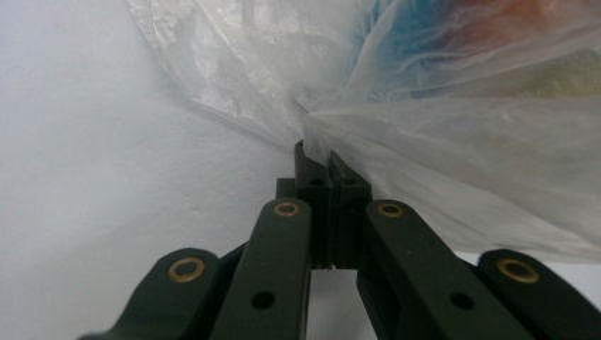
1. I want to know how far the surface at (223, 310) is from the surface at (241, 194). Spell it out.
six centimetres
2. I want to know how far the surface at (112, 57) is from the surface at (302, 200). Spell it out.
ten centimetres
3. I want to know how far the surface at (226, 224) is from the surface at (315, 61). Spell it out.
seven centimetres
